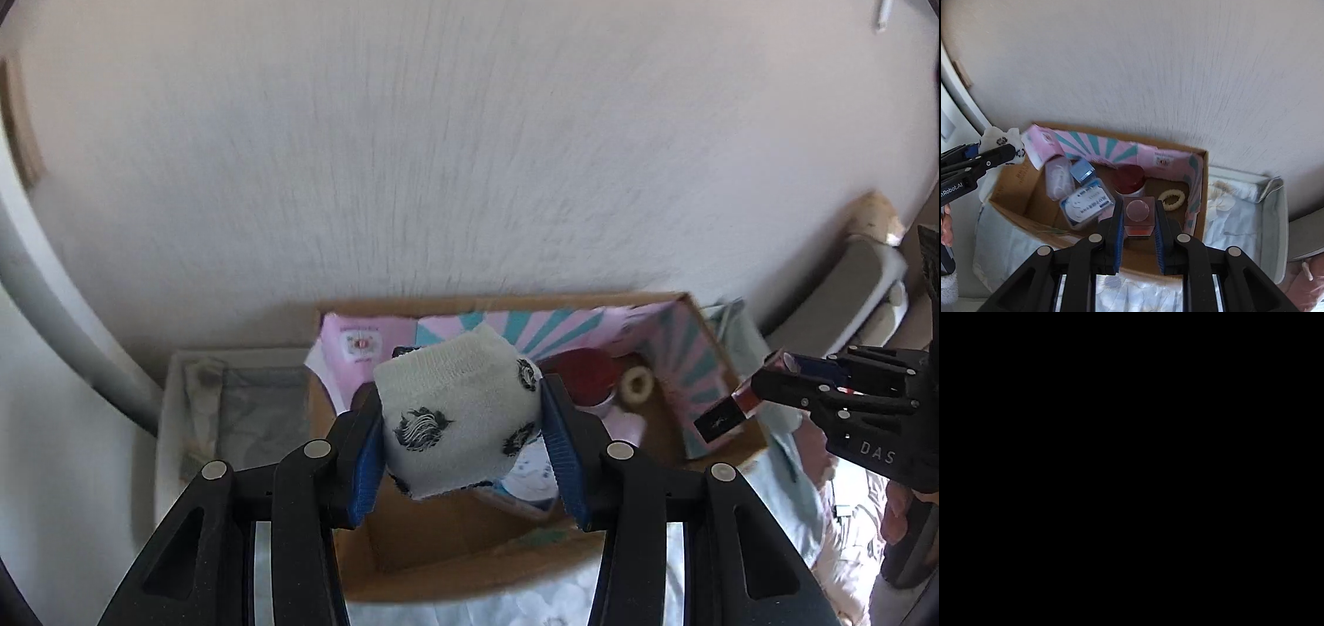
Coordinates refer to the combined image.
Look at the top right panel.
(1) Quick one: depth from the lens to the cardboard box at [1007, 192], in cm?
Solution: 23 cm
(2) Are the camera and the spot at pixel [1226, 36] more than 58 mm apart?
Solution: yes
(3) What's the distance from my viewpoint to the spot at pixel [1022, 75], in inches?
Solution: 8 in
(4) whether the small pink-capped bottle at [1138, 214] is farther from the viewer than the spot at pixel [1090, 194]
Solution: no
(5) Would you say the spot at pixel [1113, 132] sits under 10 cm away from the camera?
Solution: no
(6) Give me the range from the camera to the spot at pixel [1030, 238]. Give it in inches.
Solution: 10 in
